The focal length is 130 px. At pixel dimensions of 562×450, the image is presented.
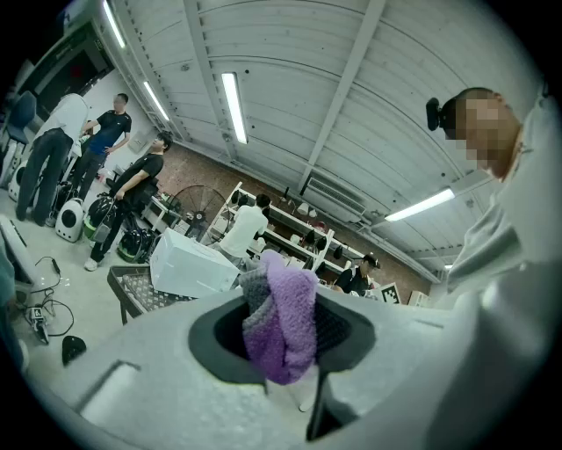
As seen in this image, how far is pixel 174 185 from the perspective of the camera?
9.866ft

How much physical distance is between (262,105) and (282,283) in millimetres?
2446

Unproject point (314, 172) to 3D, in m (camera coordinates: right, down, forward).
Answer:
(0.690, -0.998, 2.535)

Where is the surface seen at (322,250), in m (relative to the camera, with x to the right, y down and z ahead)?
(0.756, 0.502, 2.290)

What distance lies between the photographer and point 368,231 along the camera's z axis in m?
2.766

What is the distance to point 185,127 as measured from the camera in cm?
294.9

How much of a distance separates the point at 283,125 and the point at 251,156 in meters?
1.419

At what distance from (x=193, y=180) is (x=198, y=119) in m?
1.573

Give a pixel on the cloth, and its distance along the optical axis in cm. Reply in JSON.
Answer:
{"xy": [283, 321], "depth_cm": 6.2}

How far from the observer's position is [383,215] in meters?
1.987

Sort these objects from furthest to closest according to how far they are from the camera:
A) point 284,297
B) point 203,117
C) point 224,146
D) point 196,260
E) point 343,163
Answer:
1. point 224,146
2. point 203,117
3. point 343,163
4. point 196,260
5. point 284,297

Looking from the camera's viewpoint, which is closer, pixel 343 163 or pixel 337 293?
pixel 337 293

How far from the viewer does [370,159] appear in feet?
5.462

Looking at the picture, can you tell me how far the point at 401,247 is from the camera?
290.6 cm

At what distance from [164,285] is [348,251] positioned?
2.725 m

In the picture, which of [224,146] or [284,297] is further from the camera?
[224,146]

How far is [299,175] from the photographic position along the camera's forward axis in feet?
9.449

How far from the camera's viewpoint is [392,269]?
2920 millimetres
